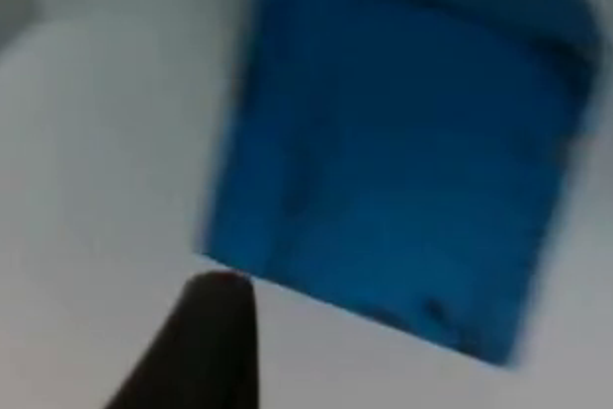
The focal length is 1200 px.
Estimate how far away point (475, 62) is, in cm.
16.6
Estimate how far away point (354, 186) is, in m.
0.173
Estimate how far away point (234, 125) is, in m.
0.177
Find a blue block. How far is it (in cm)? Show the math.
Pixel: (418, 83)
Endpoints: (242, 85), (563, 183)
Apparent size = sqrt((563 - 242)^2 + (183 - 85)^2) = 336 px
Physical size ≈ 4.7 cm
Distance from the camera = focal length * physical size / apparent size = 1200 * 4.7 / 336 = 16.8 cm
